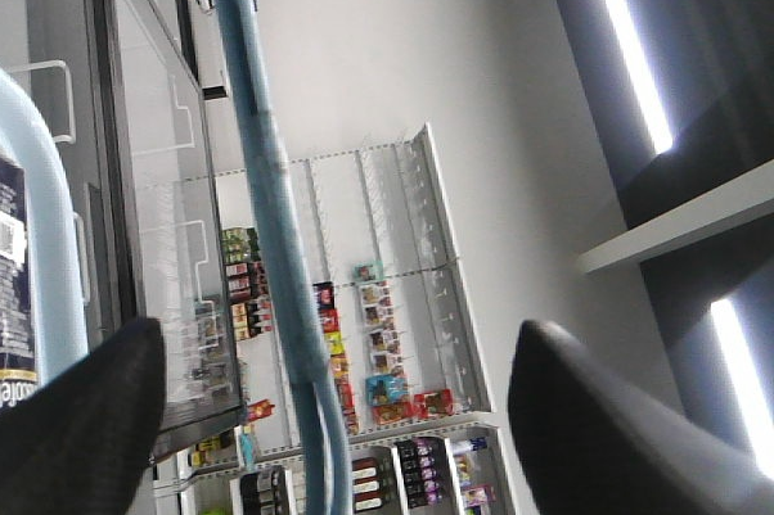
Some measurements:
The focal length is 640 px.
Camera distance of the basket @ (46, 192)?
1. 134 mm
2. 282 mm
2. 282 mm
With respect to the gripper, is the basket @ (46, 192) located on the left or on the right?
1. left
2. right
1. left
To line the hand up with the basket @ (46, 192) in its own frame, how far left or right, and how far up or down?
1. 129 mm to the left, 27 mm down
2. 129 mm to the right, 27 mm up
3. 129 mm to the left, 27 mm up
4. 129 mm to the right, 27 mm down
1. 129 mm to the left, 27 mm down
